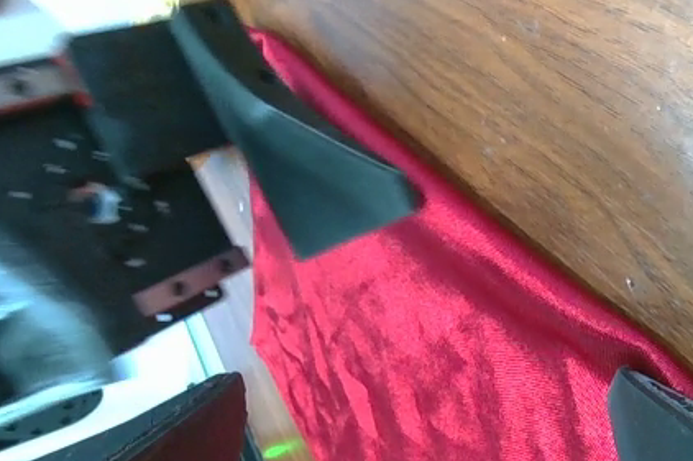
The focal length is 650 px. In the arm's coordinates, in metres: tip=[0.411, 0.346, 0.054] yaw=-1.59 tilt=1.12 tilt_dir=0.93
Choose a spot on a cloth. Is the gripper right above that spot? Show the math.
Cloth: at (444, 368)
Where the gripper would land: (558, 349)
Error right in the image ≈ -0.058 m
Error up in the image ≈ -0.028 m
Image right, in the arm's axes = (cos(yaw), sin(yaw)) = (cos(-1.59), sin(-1.59)) = (-0.019, -1.000)
Image up, in the arm's axes = (-sin(yaw), cos(yaw)) = (1.000, -0.019)
Move = error right × image right + error up × image up = -0.058 × (-0.019, -1.000) + (-0.028) × (1.000, -0.019) = (-0.027, 0.059) m
Goal = tip + move = (0.411, 0.346) + (-0.027, 0.059) = (0.384, 0.405) m
Distance to move = √((-0.027)² + 0.059²) = 0.065 m
Lined up (within 0.02 m)? 0.065 ≥ 0.02, so no
